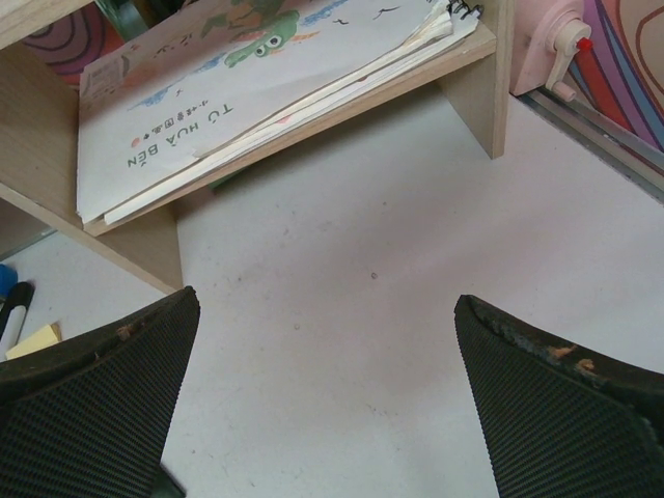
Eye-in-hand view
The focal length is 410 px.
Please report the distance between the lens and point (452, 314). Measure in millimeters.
The depth is 313 millimeters.

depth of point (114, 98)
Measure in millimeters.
The depth is 333 millimeters.

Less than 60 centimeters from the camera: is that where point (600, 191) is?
Yes.

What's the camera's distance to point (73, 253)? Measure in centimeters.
It's 46.7 centimeters away.

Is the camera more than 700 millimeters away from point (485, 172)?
No.

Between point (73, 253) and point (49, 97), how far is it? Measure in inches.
It's about 8.2 inches.

